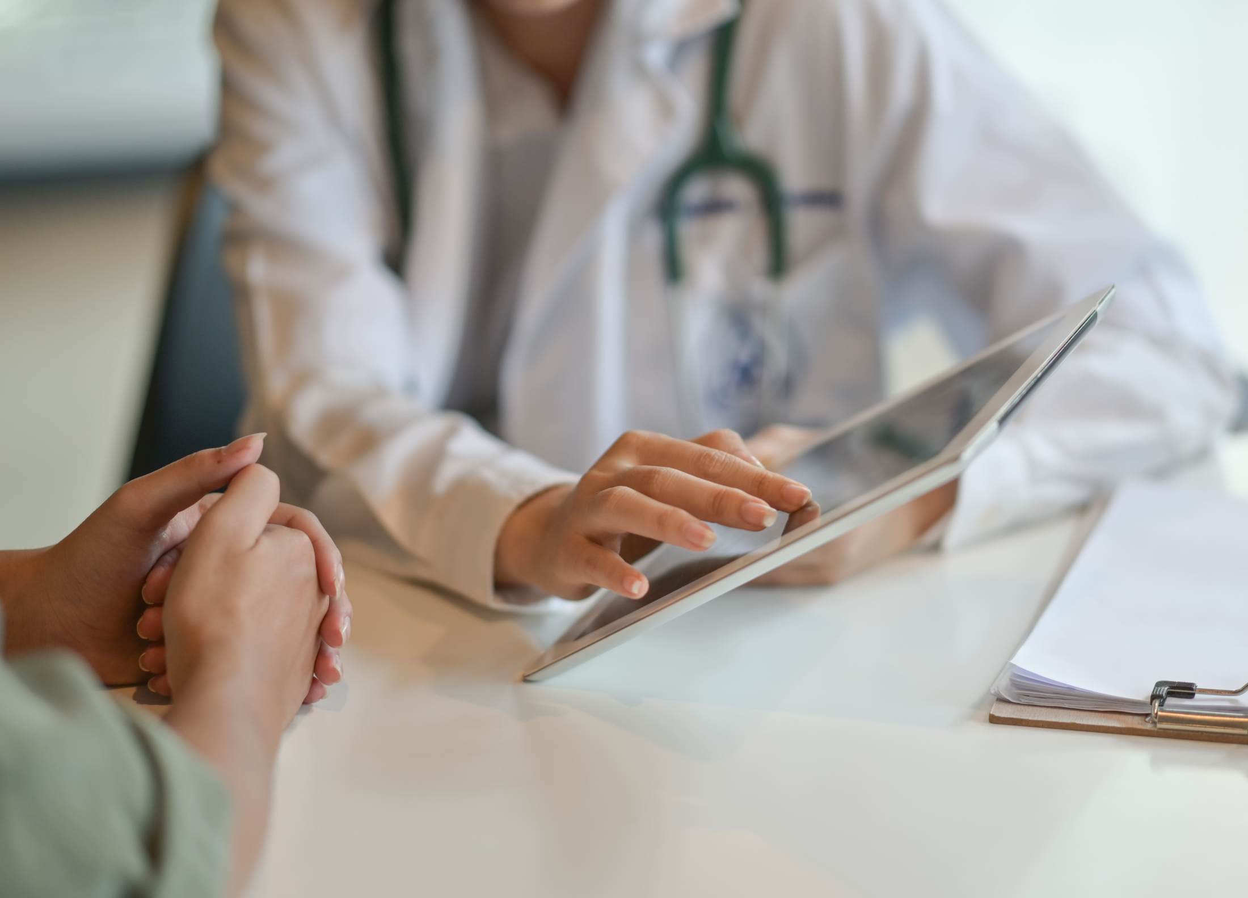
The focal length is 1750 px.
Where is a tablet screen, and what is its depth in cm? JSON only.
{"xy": [845, 469], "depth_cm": 70.3}
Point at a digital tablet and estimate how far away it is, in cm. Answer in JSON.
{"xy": [844, 481], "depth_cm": 68.1}
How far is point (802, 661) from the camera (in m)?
0.695
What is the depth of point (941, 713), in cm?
64.6
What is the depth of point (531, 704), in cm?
66.4
